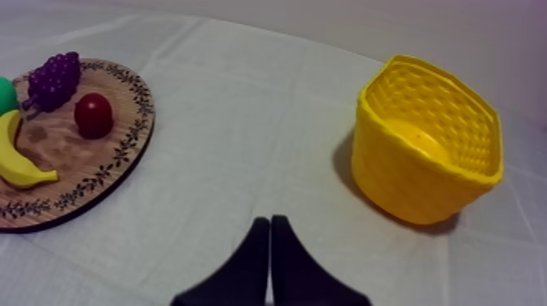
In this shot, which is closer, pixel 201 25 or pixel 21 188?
pixel 21 188

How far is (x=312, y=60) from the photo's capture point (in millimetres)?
557

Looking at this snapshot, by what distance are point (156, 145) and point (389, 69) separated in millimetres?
314

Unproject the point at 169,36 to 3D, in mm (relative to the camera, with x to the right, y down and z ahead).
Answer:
(-208, -219, 529)

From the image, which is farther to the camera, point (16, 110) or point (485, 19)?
point (485, 19)

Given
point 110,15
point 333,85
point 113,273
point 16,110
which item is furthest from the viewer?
point 110,15

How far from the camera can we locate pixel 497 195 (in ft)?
1.354

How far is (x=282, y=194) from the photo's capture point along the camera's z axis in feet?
1.105

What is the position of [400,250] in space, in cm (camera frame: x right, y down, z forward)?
(12.7, 10.3, 31.4)

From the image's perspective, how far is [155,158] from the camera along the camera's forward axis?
334mm

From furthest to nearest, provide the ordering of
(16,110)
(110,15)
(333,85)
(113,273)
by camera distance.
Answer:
(110,15) → (333,85) → (16,110) → (113,273)

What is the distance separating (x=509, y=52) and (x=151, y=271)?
0.776 meters

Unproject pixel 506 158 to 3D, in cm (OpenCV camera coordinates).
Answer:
(42.4, 0.7, 49.1)

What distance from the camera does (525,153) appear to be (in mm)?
528

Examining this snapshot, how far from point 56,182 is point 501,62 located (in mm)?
834

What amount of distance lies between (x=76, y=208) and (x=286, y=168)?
0.233m

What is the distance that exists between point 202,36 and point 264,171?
0.331 m

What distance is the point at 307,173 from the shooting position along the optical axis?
36.4 centimetres

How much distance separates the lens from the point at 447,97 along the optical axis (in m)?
0.430

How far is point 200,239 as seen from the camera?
0.279 metres

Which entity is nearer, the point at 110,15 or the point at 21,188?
the point at 21,188

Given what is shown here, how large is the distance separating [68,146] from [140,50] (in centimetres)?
23.7

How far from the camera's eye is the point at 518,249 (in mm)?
344
